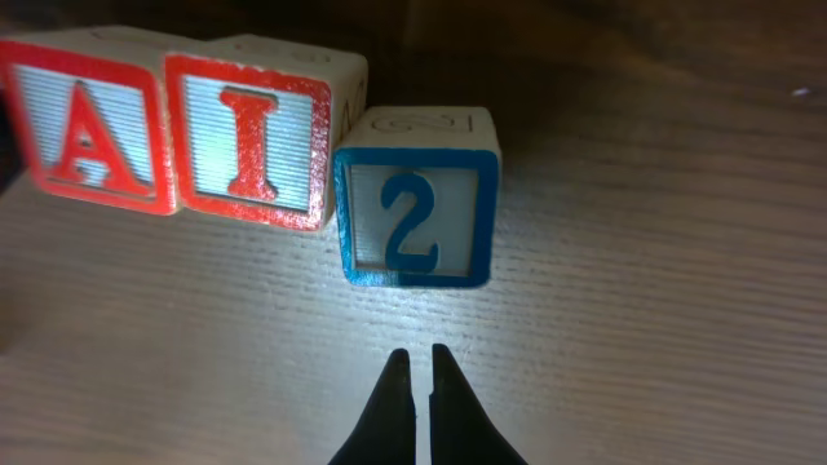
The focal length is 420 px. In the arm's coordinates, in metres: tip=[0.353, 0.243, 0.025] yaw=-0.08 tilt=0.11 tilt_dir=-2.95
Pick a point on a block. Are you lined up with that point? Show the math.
Block: at (418, 154)
Going straight down, the gripper lands at: (421, 299)
Error right in the picture ≈ 0.002 m
Error up in the picture ≈ 0.053 m
Picture right, in the arm's axes = (cos(yaw), sin(yaw)) = (cos(-0.08), sin(-0.08)) = (0.997, -0.080)
Picture up, in the arm's axes = (-sin(yaw), cos(yaw)) = (0.080, 0.997)
Move = error right · picture right + error up · picture up = 0.002 · (0.997, -0.080) + 0.053 · (0.080, 0.997) = (0.006, 0.053) m
Goal = tip + move = (0.353, 0.243) + (0.006, 0.053) = (0.359, 0.296) m
Distance to move = √(0.006² + 0.053²) = 0.053 m
Lined up (within 0.02 m)? 0.053 ≥ 0.02, so no
